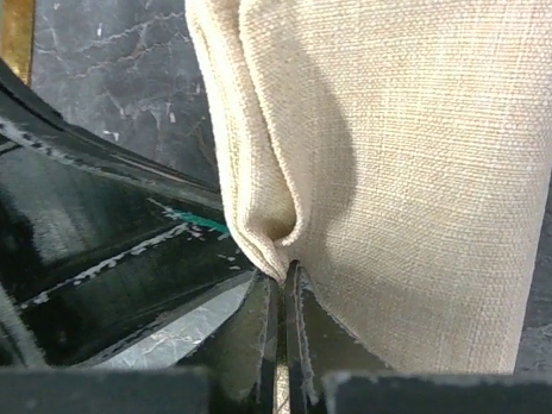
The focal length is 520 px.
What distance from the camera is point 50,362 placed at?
13.4 centimetres

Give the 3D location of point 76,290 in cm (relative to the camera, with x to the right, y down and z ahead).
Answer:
(-5.5, 2.3, 14.3)

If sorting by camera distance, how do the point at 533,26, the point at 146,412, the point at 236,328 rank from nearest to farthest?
the point at 146,412 < the point at 236,328 < the point at 533,26

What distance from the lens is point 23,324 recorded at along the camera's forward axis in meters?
0.129

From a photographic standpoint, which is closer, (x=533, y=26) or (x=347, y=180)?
(x=533, y=26)

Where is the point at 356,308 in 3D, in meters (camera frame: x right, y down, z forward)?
(0.024, 0.030, 0.150)

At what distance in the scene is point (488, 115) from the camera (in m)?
0.124

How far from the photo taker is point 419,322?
0.143 meters

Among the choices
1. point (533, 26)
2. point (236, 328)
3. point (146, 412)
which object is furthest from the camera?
point (533, 26)

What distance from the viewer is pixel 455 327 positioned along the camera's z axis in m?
0.138

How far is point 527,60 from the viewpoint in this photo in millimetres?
119

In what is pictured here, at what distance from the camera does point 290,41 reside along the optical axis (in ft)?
0.418

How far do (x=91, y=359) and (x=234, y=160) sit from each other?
68mm

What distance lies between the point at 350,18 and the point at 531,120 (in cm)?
5.0

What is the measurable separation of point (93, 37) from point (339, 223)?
13.9 cm

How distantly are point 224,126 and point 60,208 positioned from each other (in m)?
0.050

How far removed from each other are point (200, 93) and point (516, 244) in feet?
0.387

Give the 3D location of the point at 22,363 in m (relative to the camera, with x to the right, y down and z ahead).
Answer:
(-0.065, 0.040, 0.133)

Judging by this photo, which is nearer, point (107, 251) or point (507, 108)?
point (507, 108)

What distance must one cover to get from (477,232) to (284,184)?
0.051 m

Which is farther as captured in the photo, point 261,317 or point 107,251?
point 107,251

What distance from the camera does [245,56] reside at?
4.99 inches

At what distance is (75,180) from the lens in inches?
5.44
